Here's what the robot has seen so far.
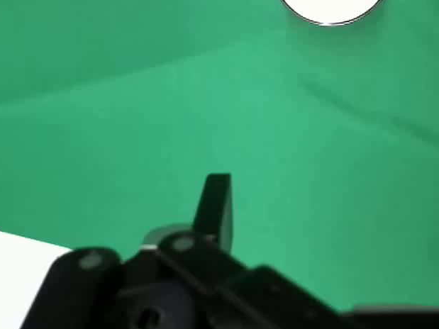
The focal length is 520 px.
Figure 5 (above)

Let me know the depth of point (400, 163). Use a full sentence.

Measured from the camera, point (400, 163) is 55.9 cm away.

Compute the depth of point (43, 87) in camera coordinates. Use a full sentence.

In this image, the depth of point (43, 87) is roughly 61.6 cm.

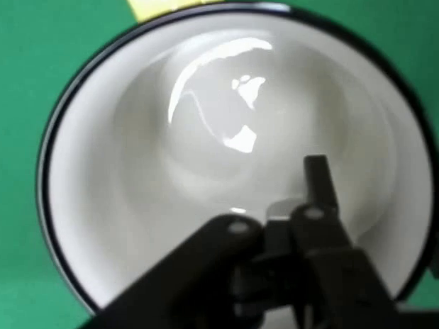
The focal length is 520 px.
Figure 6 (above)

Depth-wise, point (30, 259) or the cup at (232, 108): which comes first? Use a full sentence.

Between point (30, 259) and the cup at (232, 108), the one that comes first in depth is the cup at (232, 108).

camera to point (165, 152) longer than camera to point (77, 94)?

Yes.

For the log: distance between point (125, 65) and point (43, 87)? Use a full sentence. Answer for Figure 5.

In the real scene, point (125, 65) and point (43, 87) are separated by 11.0 cm, point to point.

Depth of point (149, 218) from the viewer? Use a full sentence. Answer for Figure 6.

The photo places point (149, 218) at a depth of 17.4 cm.

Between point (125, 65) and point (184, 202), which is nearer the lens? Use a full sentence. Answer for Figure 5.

Between point (125, 65) and point (184, 202), the nearer to the camera turns out to be point (125, 65).

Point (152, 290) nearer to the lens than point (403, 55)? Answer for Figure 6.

Yes.

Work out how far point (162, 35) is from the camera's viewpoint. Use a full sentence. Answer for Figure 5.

From the lens, point (162, 35) is about 54.1 cm away.

